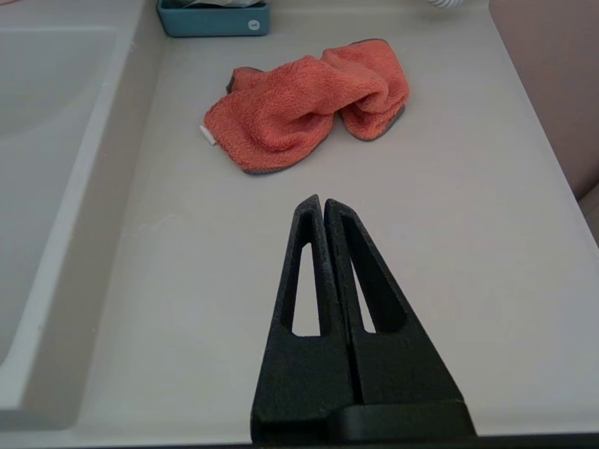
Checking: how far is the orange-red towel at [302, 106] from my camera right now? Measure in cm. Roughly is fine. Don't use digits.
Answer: Thirty-two centimetres
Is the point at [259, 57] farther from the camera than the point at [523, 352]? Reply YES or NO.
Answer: YES
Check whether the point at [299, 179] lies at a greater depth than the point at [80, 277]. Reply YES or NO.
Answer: YES
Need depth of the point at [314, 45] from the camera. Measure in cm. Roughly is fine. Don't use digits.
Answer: Forty-two centimetres
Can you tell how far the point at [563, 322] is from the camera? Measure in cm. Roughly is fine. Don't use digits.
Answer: Twenty-nine centimetres
